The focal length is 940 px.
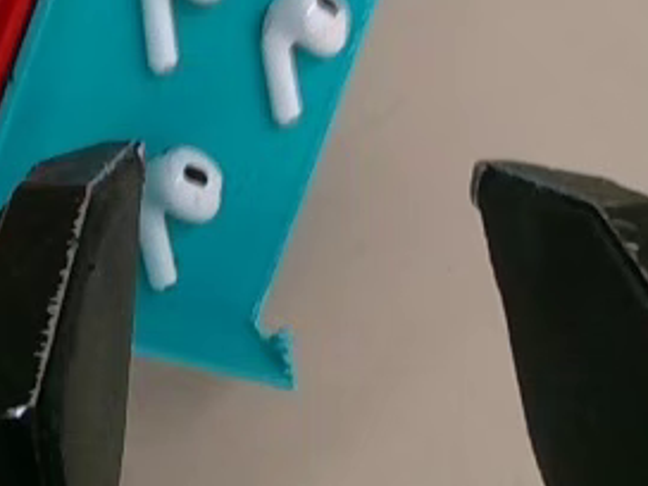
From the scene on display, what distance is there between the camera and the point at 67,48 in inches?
7.20

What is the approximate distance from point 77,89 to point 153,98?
0.054 feet

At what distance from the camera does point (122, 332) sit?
87 mm

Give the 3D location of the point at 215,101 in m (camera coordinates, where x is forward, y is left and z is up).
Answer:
(0.201, 0.023, 0.031)

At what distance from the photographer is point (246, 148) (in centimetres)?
20.7

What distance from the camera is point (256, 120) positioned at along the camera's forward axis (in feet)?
0.675

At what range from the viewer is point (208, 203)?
20.2 cm

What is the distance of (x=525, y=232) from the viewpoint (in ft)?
0.306

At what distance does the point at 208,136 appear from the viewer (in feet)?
0.662

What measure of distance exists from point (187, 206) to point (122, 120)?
0.89 inches

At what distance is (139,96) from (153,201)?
0.022 meters

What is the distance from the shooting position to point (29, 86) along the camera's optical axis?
18.1 cm

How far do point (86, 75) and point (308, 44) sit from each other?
0.047 m

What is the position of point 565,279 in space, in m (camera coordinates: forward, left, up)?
(0.085, -0.021, -0.003)

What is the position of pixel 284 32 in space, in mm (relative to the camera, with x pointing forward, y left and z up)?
(197, 8, 45)

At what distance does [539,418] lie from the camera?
9.4 centimetres

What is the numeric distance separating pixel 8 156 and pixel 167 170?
0.107 ft
